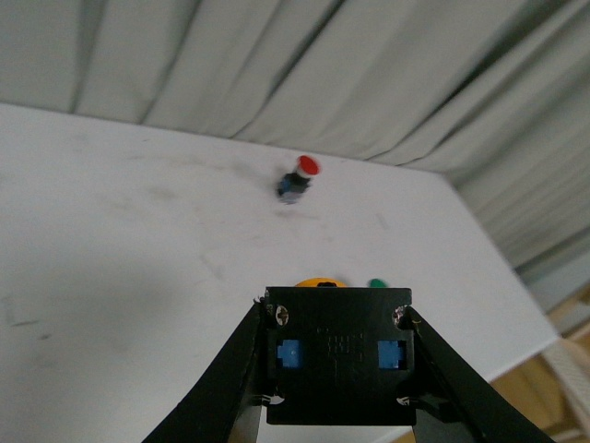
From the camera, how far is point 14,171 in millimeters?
378
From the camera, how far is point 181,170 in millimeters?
506
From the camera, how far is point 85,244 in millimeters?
373
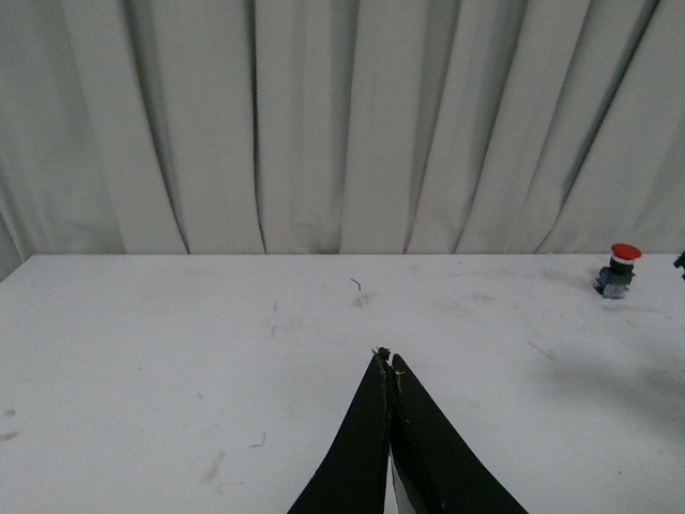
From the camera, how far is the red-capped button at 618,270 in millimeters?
601
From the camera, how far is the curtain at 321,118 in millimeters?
561
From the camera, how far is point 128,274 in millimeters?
632
